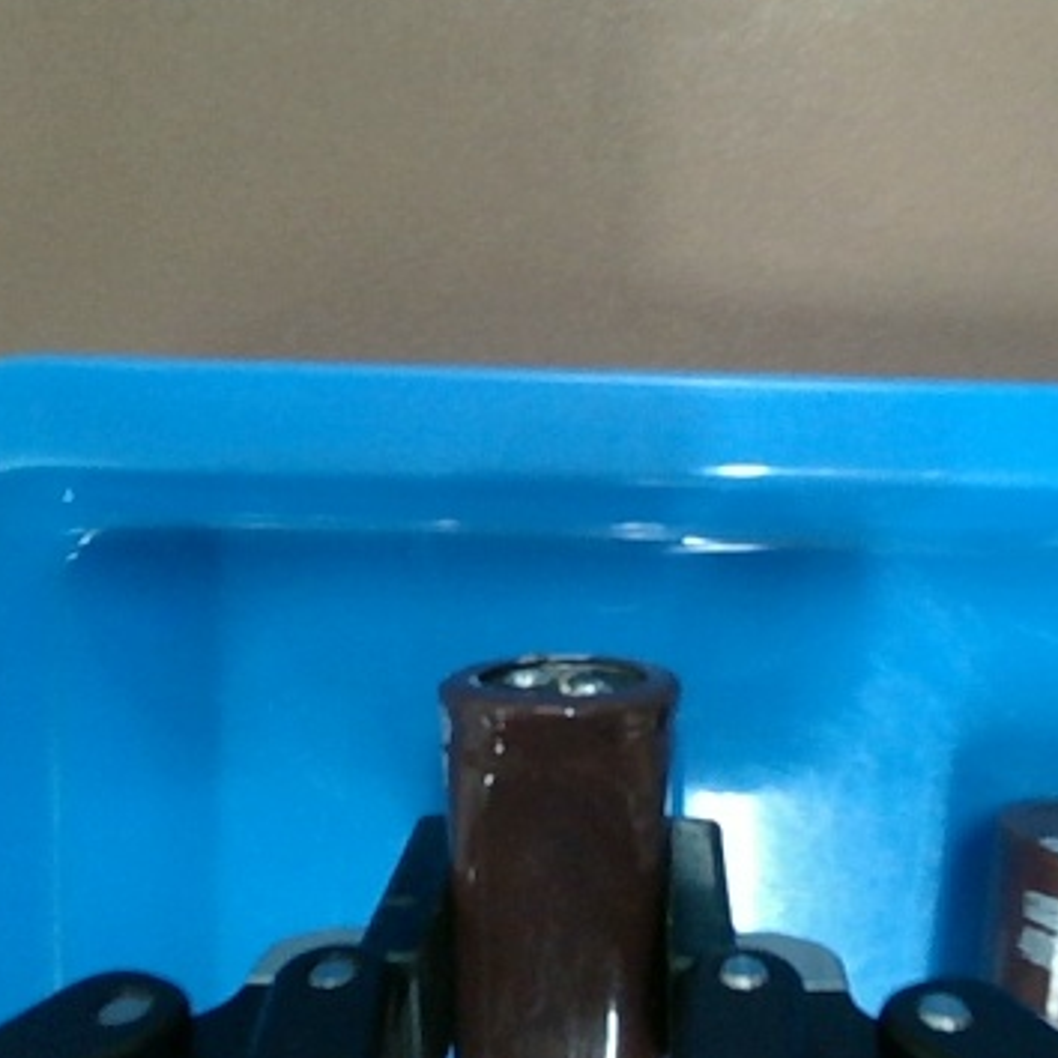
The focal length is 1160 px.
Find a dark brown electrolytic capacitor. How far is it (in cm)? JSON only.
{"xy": [557, 736], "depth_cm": 13.2}
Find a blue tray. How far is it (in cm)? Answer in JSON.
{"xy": [112, 629], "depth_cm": 17.2}
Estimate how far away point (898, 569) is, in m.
0.18
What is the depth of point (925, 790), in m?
0.18
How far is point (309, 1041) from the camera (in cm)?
10.6
